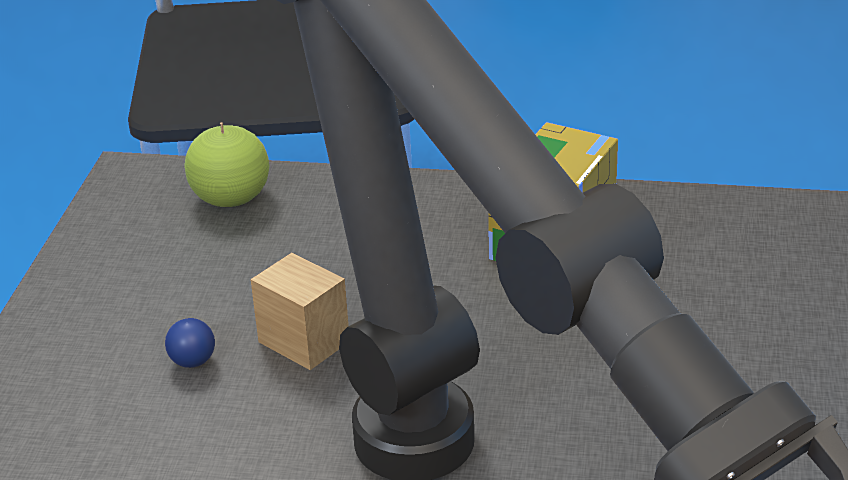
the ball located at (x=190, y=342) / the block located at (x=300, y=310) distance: 93mm.
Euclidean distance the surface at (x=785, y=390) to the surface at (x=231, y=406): 495mm.
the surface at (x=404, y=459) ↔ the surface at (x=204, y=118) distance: 1283mm.
